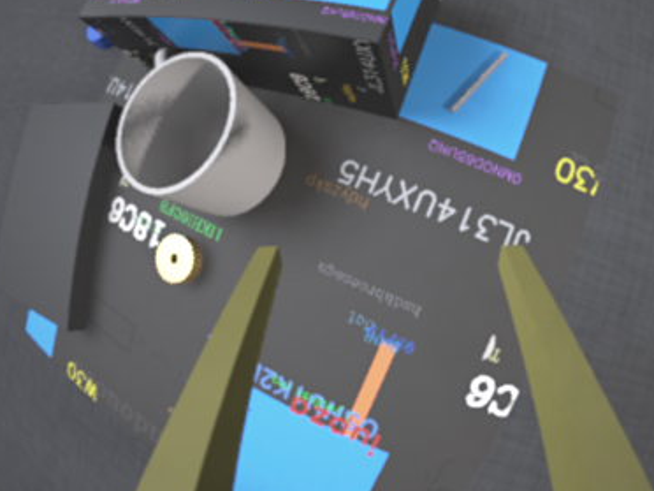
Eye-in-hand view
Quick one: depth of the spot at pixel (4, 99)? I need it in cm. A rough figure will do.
40cm
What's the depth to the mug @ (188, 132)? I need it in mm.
290mm
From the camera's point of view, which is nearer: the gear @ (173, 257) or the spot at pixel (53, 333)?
the gear @ (173, 257)
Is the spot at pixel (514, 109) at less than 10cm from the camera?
no
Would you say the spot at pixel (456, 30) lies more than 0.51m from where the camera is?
no
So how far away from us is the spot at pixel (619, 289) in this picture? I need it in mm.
208mm
